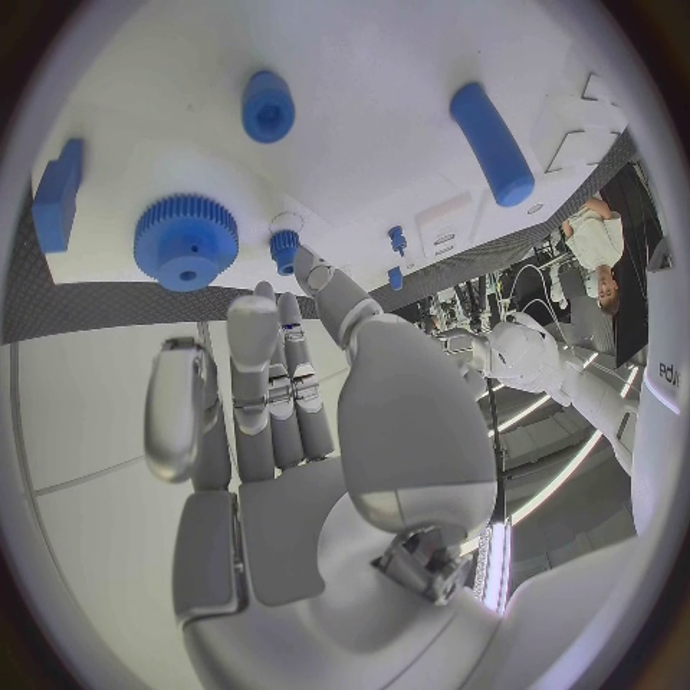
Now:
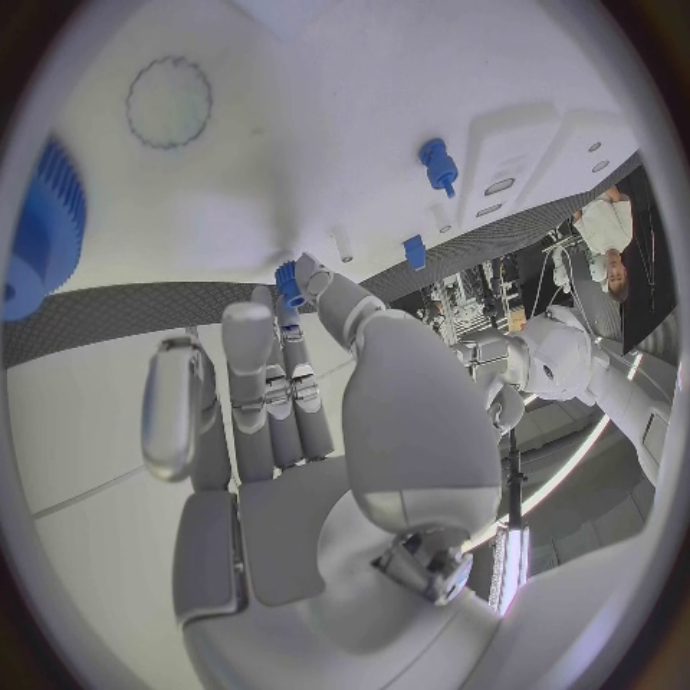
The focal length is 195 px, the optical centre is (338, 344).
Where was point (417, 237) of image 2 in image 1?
[397, 268]
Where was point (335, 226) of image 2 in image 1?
[342, 265]
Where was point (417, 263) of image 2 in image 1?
[396, 285]
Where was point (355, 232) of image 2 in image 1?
[354, 268]
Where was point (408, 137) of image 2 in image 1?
[380, 229]
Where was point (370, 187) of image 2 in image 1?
[362, 248]
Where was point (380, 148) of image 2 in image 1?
[366, 235]
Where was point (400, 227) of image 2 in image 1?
[382, 264]
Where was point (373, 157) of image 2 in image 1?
[363, 238]
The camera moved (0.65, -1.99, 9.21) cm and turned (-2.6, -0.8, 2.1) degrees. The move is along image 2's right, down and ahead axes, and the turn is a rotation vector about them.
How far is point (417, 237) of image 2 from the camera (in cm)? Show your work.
In image 1: (397, 268)
Lens distortion: too large to triangulate
Depth by eye ~ 17.0 cm
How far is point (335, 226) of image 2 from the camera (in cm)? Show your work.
In image 1: (342, 265)
Lens distortion: too large to triangulate
Depth by eye ~ 11.6 cm
